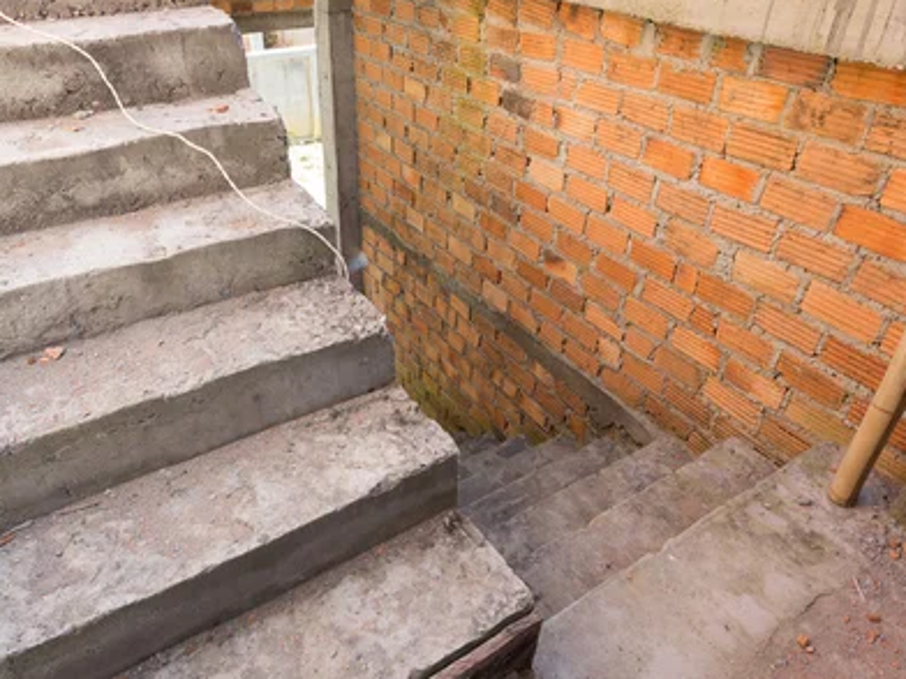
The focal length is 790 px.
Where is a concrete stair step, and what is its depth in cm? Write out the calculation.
Pixel: (641, 525)
Edges: (535, 590), (756, 453)
Apparent size = √((756 − 535)² + (590 − 453)²) = 260 px
True size ≈ 59.3 cm
Depth = focal length × true size ÷ apparent size = 790 × 59.3 ÷ 260 = 180.2 cm
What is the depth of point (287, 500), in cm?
130.1
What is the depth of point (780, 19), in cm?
151.9
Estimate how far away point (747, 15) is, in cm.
156.8
